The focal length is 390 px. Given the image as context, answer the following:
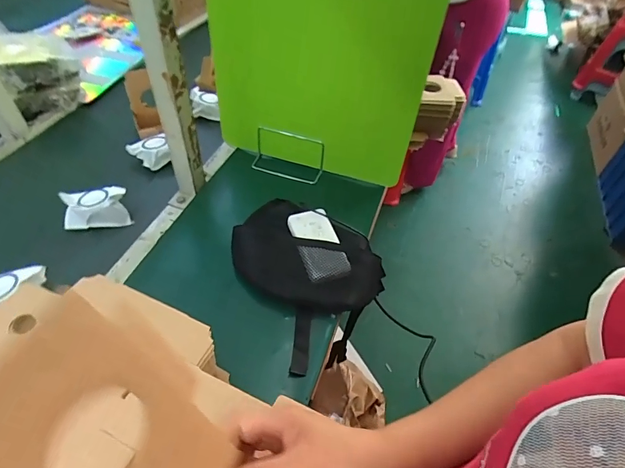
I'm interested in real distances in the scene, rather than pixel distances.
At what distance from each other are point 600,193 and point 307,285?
2.089m

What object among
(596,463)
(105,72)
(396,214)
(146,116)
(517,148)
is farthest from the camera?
(517,148)

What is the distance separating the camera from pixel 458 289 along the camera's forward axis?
1.609m

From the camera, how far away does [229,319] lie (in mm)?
627

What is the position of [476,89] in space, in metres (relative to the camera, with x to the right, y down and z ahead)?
(0.931, -0.818, 2.228)

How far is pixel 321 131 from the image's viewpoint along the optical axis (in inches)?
28.64

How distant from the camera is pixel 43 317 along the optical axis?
46.1cm

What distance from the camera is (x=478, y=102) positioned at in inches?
90.13

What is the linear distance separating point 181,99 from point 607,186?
2065 millimetres

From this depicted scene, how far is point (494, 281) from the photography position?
1.616 meters

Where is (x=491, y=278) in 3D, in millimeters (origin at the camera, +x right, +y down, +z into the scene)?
(738, 185, 1619)

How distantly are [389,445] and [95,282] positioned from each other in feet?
1.317

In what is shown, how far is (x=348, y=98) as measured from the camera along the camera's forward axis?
1.849 ft

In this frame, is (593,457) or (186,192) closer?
(593,457)

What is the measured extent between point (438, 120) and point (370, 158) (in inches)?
10.28

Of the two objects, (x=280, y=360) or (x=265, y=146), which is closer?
(x=280, y=360)

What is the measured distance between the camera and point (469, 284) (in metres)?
1.614

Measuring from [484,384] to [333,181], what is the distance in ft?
1.876

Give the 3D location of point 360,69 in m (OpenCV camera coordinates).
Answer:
(0.058, -0.198, 0.474)

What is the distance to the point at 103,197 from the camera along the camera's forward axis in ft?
2.409

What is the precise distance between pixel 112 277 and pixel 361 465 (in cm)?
51.5

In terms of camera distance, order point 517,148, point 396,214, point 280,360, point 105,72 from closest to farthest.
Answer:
point 280,360, point 105,72, point 396,214, point 517,148

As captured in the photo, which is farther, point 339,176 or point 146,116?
point 146,116
